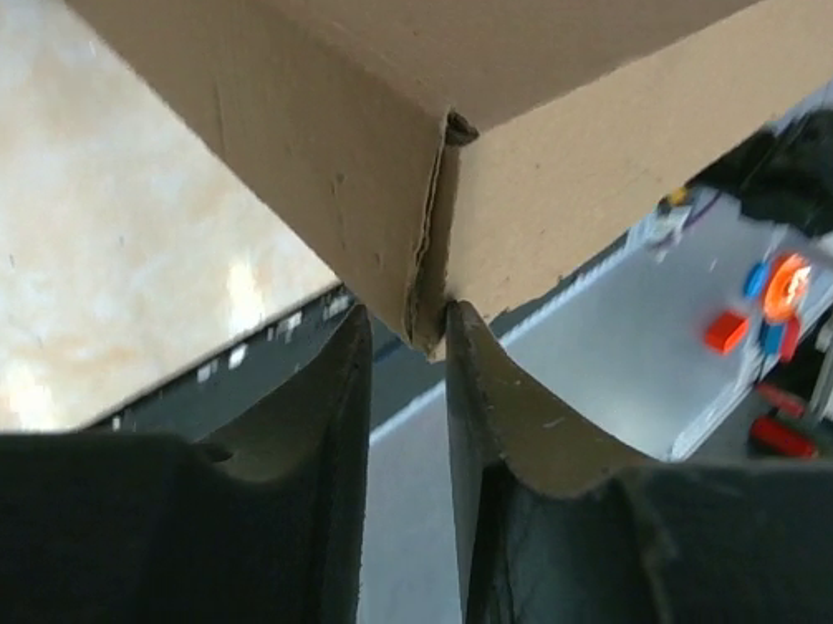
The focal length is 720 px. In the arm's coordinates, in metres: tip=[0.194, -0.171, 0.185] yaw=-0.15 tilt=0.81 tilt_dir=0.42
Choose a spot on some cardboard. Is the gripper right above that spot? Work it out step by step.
Cardboard: pixel (466, 27)
Where the gripper would land: (412, 319)
Gap right in the image ≈ 0.016 m
Gap up in the image ≈ 0.057 m
Image right, in the arm's axes = (cos(yaw), sin(yaw)) = (cos(-0.15), sin(-0.15)) = (0.989, -0.149)
Image up, in the arm's axes = (-sin(yaw), cos(yaw)) = (0.149, 0.989)
Move = gap right × image right + gap up × image up = 0.016 × (0.989, -0.149) + 0.057 × (0.149, 0.989) = (0.024, 0.054) m
New position = tip + move = (0.194, -0.171) + (0.024, 0.054) = (0.218, -0.117) m
Distance to move = √(0.024² + 0.054²) = 0.059 m
Lined up (within 0.02 m)? 0.059 ≥ 0.02, so no
